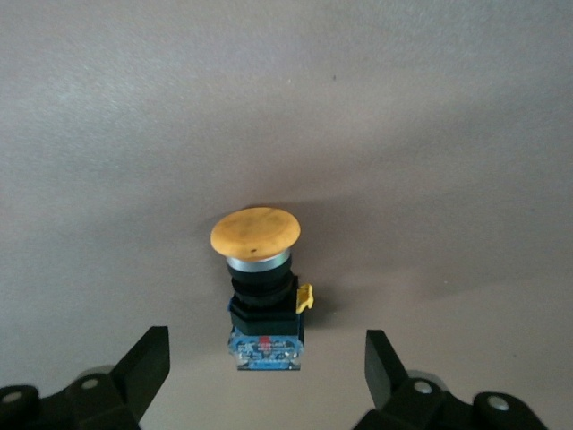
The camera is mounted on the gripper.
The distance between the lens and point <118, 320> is 0.200m.
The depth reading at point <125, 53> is 0.140m.
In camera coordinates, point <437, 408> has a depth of 0.096m.
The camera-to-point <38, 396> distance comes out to 0.102m.
